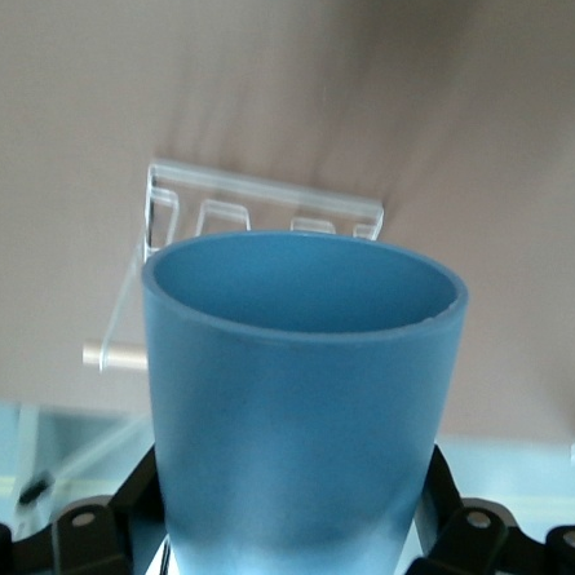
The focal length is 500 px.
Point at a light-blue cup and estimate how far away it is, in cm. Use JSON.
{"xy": [303, 349], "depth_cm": 8.6}
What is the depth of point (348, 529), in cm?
10.5
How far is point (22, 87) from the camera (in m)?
0.39
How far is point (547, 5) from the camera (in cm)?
37.9
